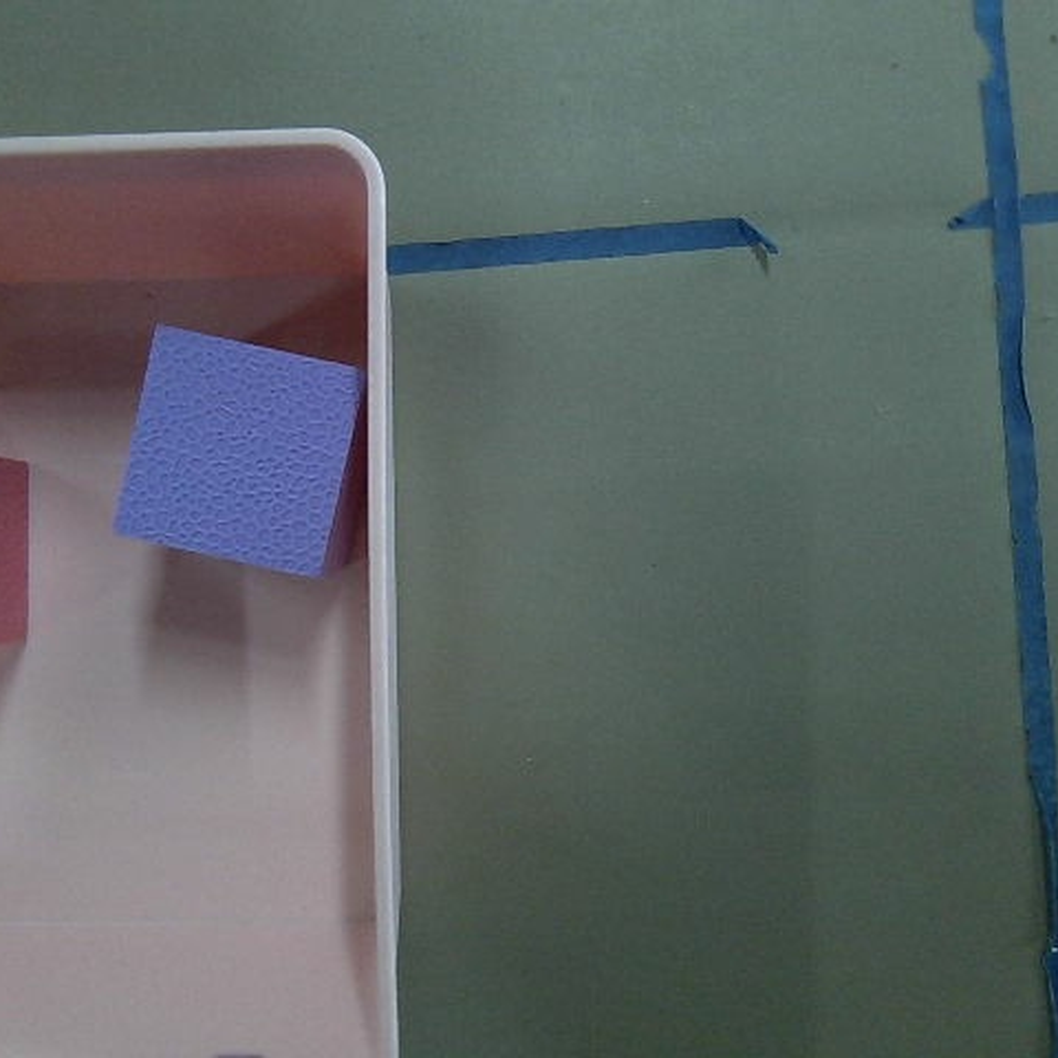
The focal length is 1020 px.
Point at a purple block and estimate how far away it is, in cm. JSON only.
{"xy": [245, 450], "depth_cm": 28.9}
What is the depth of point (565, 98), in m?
0.35
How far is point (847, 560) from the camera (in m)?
0.35
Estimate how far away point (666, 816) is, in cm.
35.0
